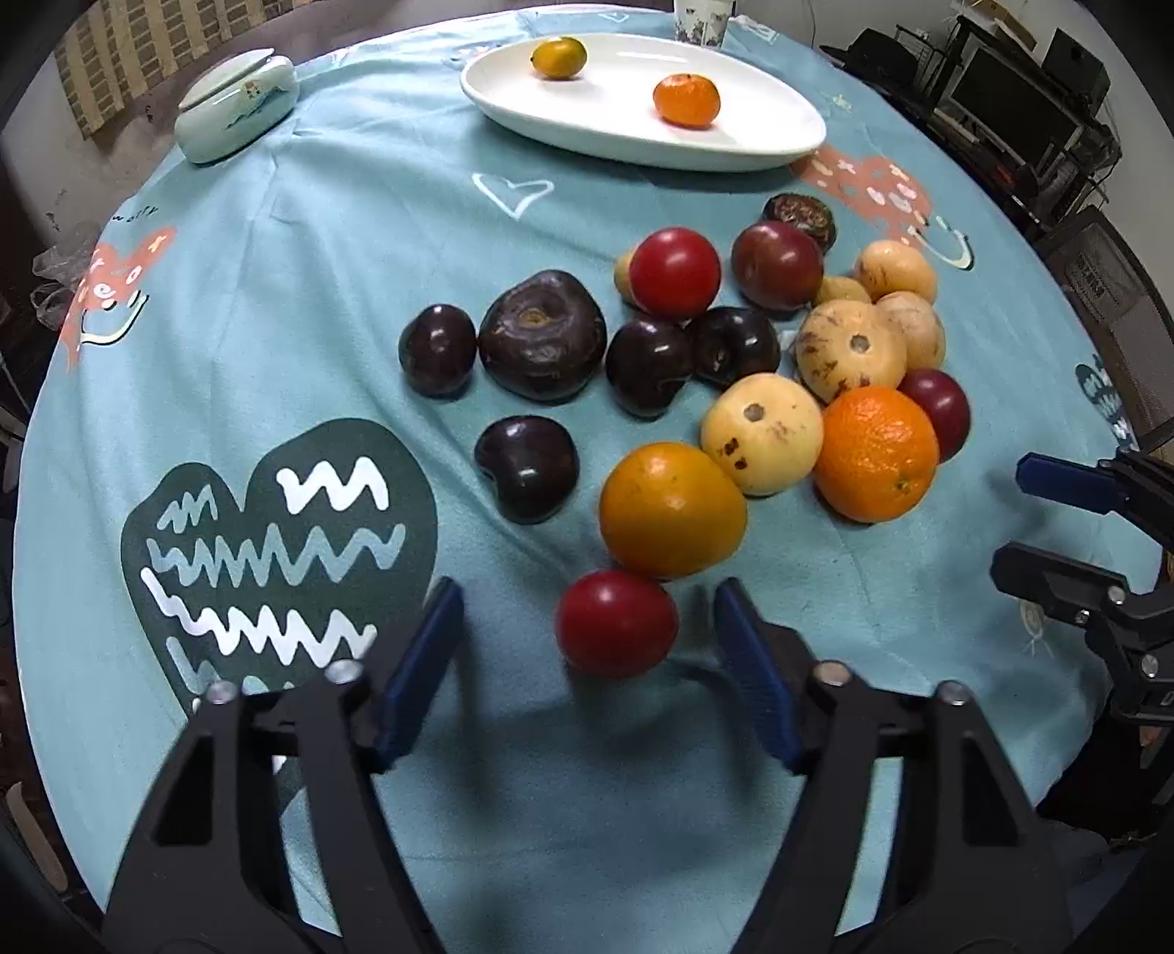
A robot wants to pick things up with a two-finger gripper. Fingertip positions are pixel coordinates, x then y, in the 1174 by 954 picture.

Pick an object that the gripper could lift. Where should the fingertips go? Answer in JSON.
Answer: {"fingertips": [[539, 688], [719, 459]]}

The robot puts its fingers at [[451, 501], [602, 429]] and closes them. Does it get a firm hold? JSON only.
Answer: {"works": true}

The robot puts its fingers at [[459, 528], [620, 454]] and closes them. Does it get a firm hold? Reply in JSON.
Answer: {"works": false, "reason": "blocked"}

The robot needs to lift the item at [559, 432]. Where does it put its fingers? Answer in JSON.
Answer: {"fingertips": [[453, 511], [606, 432]]}

